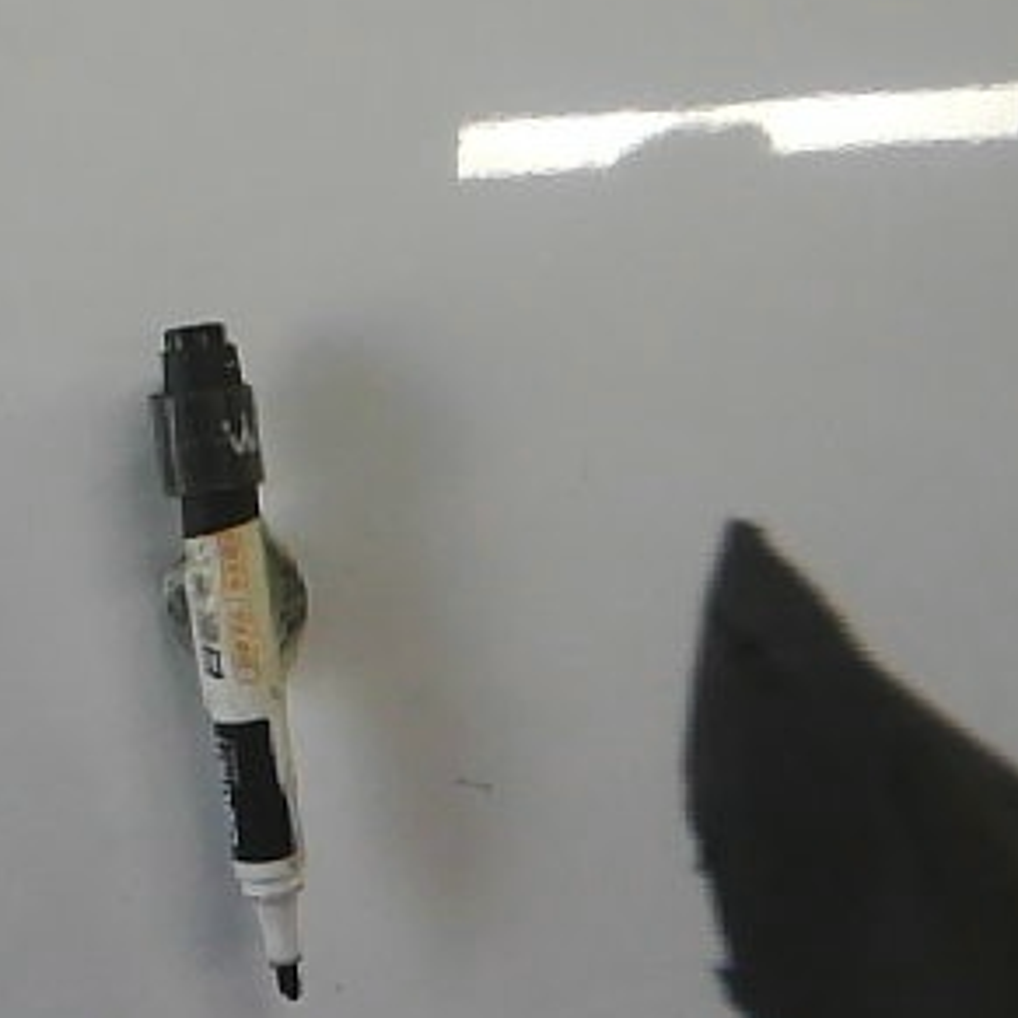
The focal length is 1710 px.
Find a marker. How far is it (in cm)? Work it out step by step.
Position in the image: (204, 407)
Opposite edges: (190, 325), (294, 999)
Size in the image = √((294 − 190)² + (999 − 325)²) = 682 px
True size ≈ 14.6 cm
Distance = focal length × true size / size in the image = 1710 × 14.6 / 682 = 36.6 cm
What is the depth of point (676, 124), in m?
0.372
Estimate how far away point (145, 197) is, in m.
0.375
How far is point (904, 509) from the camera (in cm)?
37.0
